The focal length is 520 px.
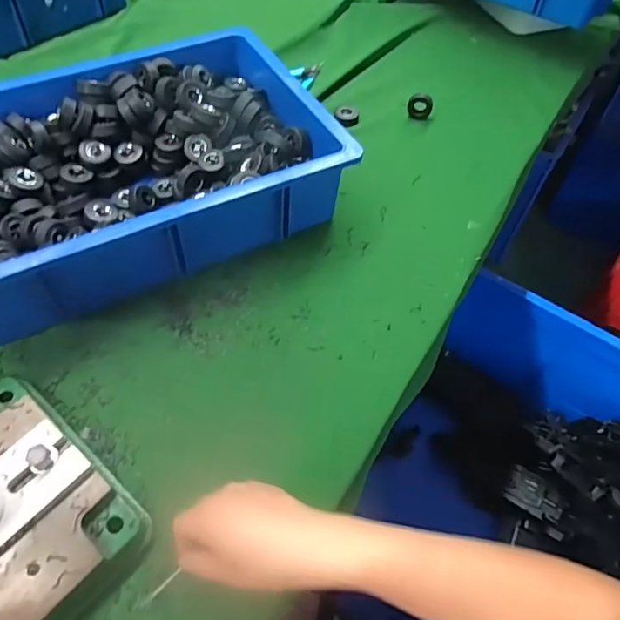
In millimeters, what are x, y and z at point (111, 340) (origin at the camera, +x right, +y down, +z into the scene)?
(-205, 31, 537)

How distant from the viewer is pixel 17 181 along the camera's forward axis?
579 mm

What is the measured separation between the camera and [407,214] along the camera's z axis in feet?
2.17

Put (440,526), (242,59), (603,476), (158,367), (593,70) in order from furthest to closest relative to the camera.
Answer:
(593,70) > (440,526) > (603,476) > (242,59) > (158,367)

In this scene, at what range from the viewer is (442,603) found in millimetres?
326

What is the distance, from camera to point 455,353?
923 mm

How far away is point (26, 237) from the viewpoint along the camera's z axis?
0.55m

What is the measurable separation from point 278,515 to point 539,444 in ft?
2.01

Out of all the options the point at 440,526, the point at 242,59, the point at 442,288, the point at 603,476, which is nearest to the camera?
the point at 442,288

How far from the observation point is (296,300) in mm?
575

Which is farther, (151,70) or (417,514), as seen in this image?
(417,514)

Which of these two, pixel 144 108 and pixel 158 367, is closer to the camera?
pixel 158 367

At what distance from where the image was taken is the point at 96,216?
22.83 inches

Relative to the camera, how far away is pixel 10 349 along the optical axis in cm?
51.8

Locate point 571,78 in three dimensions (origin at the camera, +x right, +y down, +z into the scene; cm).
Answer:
(42.2, -37.3, 82.5)

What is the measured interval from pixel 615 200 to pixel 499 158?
34.42 inches

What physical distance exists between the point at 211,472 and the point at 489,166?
0.54m

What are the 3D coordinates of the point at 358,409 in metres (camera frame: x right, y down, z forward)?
(0.046, 0.096, 0.502)

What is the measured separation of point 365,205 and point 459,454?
1.650ft

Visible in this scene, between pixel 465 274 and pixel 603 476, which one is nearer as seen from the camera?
pixel 465 274

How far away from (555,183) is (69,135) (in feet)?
4.55

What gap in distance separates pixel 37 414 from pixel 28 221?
0.733 ft

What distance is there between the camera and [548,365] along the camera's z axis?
85.5 centimetres
